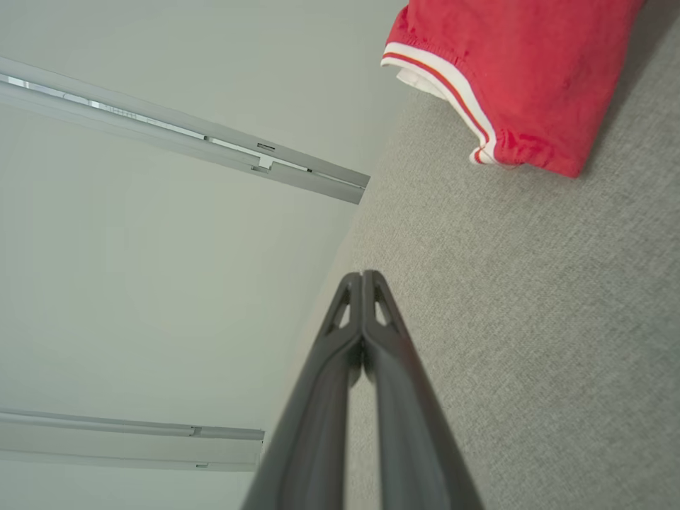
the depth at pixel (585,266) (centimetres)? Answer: 14.2 centimetres
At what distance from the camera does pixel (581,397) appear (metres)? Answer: 0.135 metres
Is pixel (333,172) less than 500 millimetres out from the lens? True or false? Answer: false
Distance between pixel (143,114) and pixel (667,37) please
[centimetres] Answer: 71.2 centimetres
